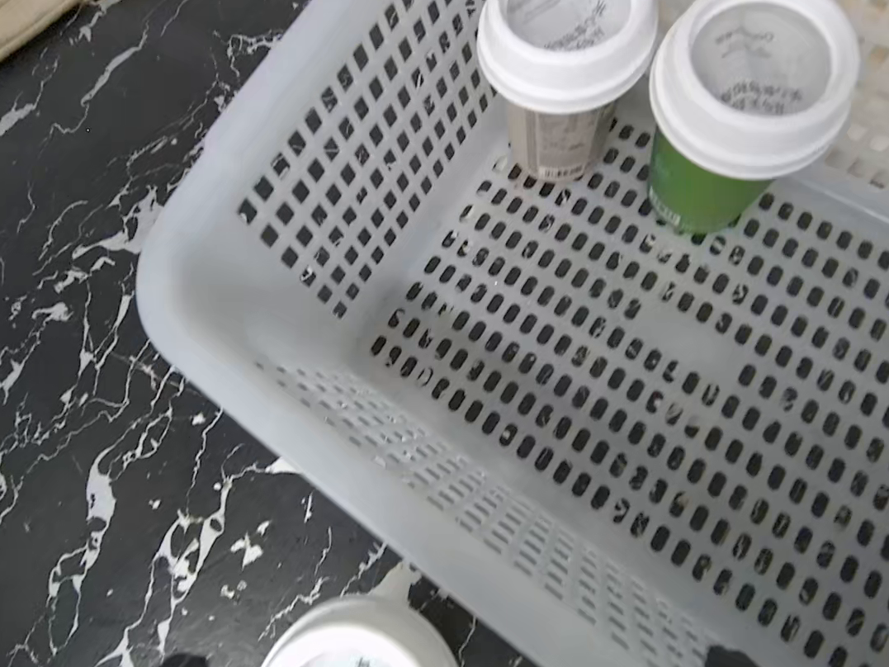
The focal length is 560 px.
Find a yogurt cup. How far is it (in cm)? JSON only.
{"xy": [566, 35], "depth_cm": 22.5}
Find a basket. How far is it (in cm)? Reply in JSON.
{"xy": [880, 437], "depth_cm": 23.8}
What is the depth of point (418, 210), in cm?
27.8
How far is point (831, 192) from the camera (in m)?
0.264
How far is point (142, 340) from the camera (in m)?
0.297
